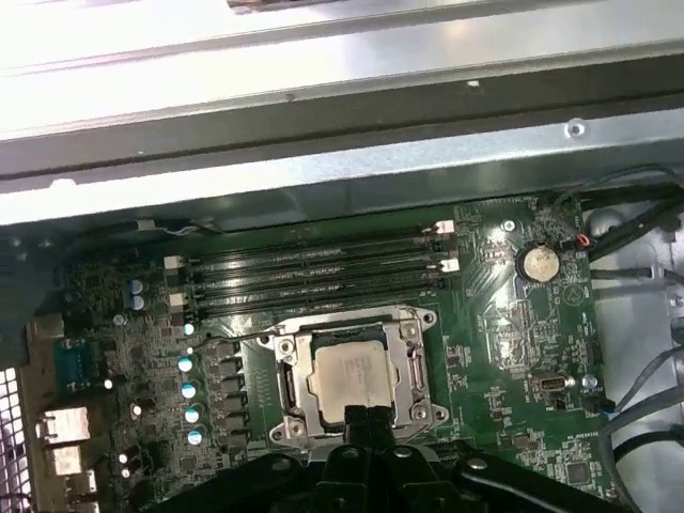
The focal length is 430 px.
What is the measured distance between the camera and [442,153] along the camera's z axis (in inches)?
3.71

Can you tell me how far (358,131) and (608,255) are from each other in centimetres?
23.1

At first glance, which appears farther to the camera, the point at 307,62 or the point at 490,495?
the point at 307,62

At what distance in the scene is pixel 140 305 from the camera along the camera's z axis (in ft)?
0.770

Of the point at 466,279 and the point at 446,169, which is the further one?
the point at 466,279

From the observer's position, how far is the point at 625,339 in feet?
0.836

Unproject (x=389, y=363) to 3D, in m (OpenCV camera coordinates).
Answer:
(0.028, 0.057, 0.235)

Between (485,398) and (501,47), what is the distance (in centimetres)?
21.7

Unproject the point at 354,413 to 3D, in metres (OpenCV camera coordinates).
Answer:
(0.005, 0.055, 0.153)

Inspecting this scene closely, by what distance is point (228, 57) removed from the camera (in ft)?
0.884

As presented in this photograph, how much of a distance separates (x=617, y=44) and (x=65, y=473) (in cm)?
40.7

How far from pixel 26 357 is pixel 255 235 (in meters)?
0.132

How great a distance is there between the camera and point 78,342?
24.1 cm

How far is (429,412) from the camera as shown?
237mm

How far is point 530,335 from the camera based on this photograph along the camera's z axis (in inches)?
9.53

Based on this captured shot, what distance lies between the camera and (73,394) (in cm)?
23.2

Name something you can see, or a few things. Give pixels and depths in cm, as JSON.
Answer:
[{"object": "flat-lying cpu", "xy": [346, 377], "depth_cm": 23.4}]

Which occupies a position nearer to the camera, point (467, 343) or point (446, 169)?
point (446, 169)
